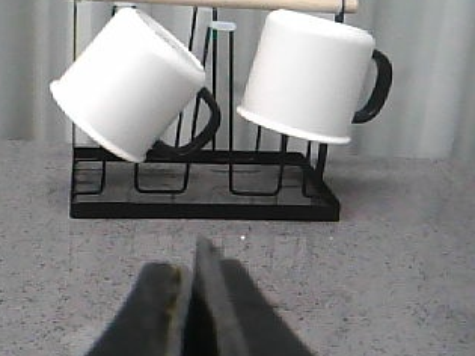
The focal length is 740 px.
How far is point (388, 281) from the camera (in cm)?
53.4
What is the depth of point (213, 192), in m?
0.660
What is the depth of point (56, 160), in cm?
71.7
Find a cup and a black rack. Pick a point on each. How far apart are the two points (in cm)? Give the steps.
Cup: at (311, 65), depth ≈ 54.8 cm
Black rack: at (220, 183), depth ≈ 68.0 cm
Difference across the image ≈ 11.3 cm
Depth difference = 68.0 − 54.8 = 13.2 cm
Straight-line distance = √(difference across the image² + depth difference²) = √(11.3² + 13.2²) = 17.4 cm
